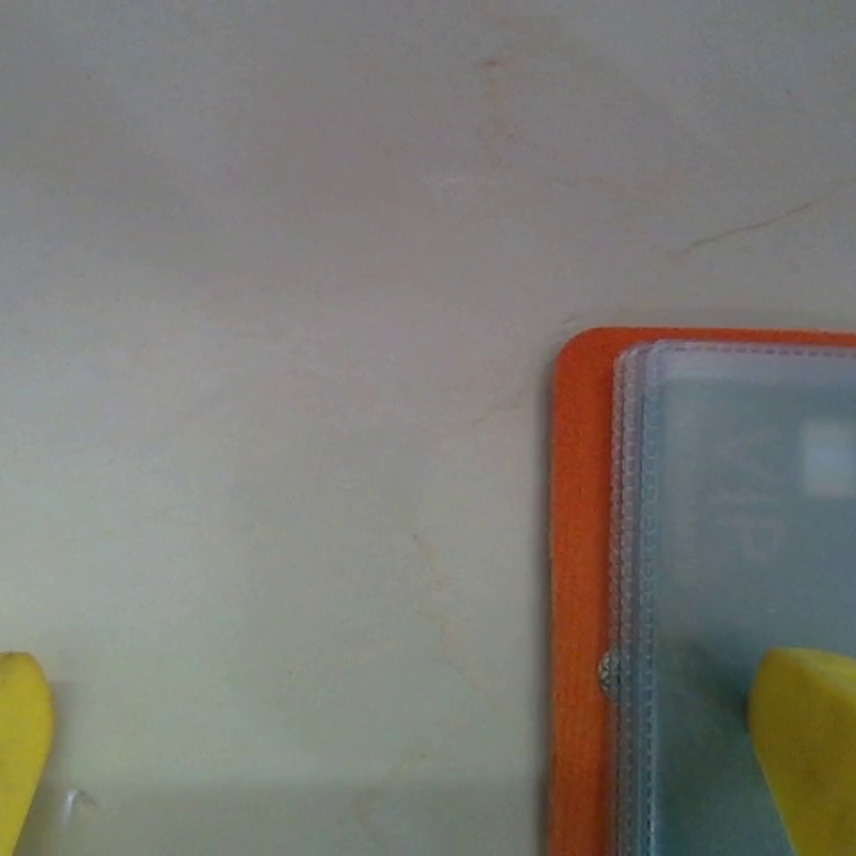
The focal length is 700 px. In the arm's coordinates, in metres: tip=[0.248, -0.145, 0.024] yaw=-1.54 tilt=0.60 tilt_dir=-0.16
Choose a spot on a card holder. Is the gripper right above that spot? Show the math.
Card holder: at (580, 591)
Spot straight below the gripper: (388, 671)
Error right in the image ≈ 0.028 m
Error up in the image ≈ 0.011 m
Image right, in the arm's axes = (cos(yaw), sin(yaw)) = (cos(-1.54), sin(-1.54)) = (0.031, -1.000)
Image up, in the arm's axes = (-sin(yaw), cos(yaw)) = (1.000, 0.031)
Move = error right · image right + error up · image up = 0.028 · (0.031, -1.000) + 0.011 · (1.000, 0.031) = (0.012, -0.028) m
Goal = tip + move = (0.248, -0.145) + (0.012, -0.028) = (0.260, -0.173) m
Distance to move = √(0.012² + (-0.028)²) = 0.030 m
Lined up (within 0.02 m)? 0.030 ≥ 0.02, so no
